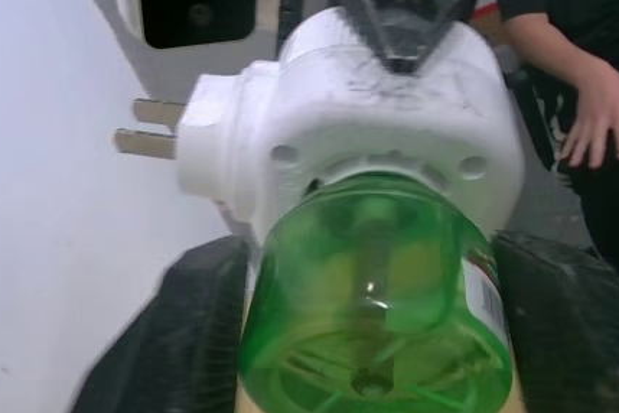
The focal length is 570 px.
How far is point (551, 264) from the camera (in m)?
0.08
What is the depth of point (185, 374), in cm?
6.4
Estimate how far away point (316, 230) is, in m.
0.09
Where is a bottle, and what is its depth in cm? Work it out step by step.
Position in the image: (377, 316)
Edge pixels: (248, 311), (502, 311)
Size in the image = 502 - 248 = 254 px
True size ~ 3.6 cm
Distance from the camera = focal length * true size / size in the image = 570 * 3.6 / 254 = 8.1 cm
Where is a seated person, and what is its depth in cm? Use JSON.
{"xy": [613, 90], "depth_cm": 85.4}
